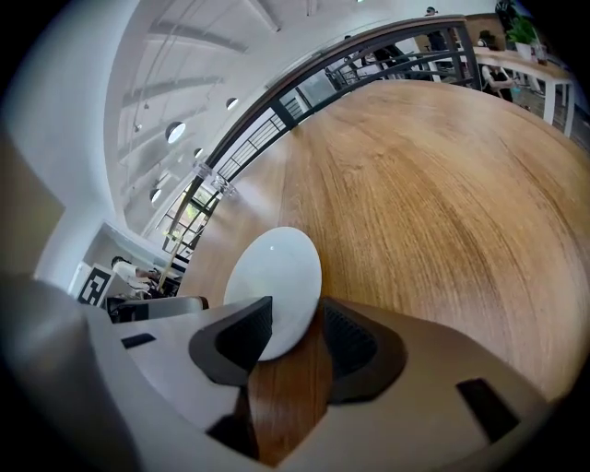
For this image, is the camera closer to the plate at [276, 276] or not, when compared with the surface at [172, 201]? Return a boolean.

true

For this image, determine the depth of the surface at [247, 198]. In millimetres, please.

About 383 millimetres.

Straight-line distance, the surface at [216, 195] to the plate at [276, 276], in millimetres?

Roughly 1322 millimetres in a straight line.

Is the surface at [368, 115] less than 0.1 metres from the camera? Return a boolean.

false

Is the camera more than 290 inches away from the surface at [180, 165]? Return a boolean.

false

